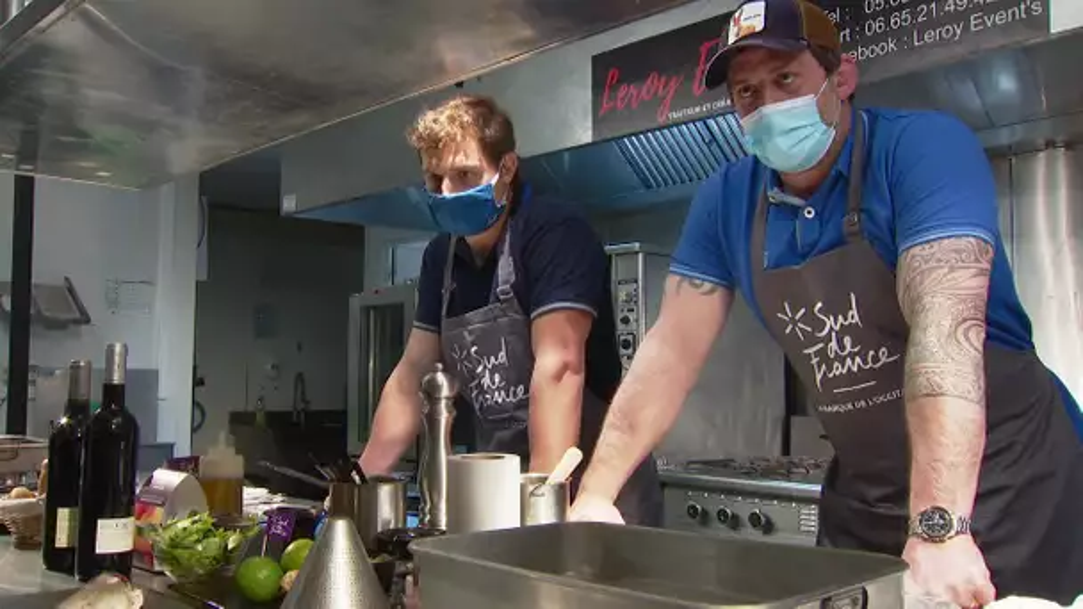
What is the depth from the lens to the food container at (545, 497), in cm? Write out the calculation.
Edge pixels: (543, 474), (543, 524)
Actual size across the view ≈ 5.5 cm
Size in pixels = 524 - 474 = 50 px
Focal length ≈ 960 px
Depth = focal length * actual size / size in pixels = 960 * 5.5 / 50 = 105.6 cm
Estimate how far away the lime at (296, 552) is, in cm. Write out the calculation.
Edge pixels: (303, 538), (285, 571)
Actual size across the view ≈ 4.5 cm
Size in pixels = sqrt((303 - 285)^2 + (571 - 538)^2) = 38 px
Depth = focal length * actual size / size in pixels = 960 * 4.5 / 38 = 113.7 cm
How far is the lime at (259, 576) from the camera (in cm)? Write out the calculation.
Edge pixels: (235, 574), (283, 574)
Actual size across the view ≈ 5.5 cm
Size in pixels = 283 - 235 = 48 px
Depth = focal length * actual size / size in pixels = 960 * 5.5 / 48 = 110.0 cm
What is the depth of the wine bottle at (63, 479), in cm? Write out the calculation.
Edge pixels: (77, 359), (54, 572)
Actual size across the view ≈ 31.0 cm
Size in pixels = sqrt((77 - 54)^2 + (572 - 359)^2) = 214 px
Depth = focal length * actual size / size in pixels = 960 * 31.0 / 214 = 139.1 cm
